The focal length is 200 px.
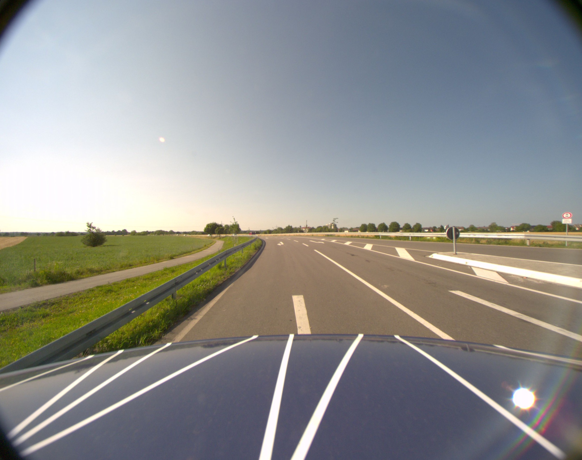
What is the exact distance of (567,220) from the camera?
749 inches

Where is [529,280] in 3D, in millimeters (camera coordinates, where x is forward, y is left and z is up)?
(5595, -6486, -1320)

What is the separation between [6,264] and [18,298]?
18.4 meters

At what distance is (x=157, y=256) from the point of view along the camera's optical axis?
73.3 ft

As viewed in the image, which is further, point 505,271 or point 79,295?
point 79,295

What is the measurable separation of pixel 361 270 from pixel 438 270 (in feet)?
8.73

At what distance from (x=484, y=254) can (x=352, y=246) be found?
7.75 m

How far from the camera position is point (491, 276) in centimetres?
628

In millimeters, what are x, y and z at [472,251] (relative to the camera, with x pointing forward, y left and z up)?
(11593, -10238, -1070)

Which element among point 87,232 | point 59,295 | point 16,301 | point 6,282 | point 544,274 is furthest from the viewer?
point 87,232

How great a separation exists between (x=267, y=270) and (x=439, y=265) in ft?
22.7

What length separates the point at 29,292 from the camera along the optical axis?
8.96 metres

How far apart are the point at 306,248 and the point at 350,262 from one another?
271 inches

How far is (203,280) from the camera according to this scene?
22.5 feet

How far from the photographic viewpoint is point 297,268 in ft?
29.0

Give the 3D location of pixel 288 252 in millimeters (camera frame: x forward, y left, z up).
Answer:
(14152, 256, -1424)

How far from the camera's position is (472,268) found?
23.9 feet

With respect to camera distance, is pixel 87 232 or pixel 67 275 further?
pixel 87 232

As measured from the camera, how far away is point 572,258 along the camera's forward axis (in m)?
8.64

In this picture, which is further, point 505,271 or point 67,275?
point 67,275

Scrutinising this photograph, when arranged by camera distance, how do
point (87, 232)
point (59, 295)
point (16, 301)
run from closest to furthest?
1. point (16, 301)
2. point (59, 295)
3. point (87, 232)

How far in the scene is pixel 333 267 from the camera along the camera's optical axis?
850cm

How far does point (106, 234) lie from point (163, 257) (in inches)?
2018
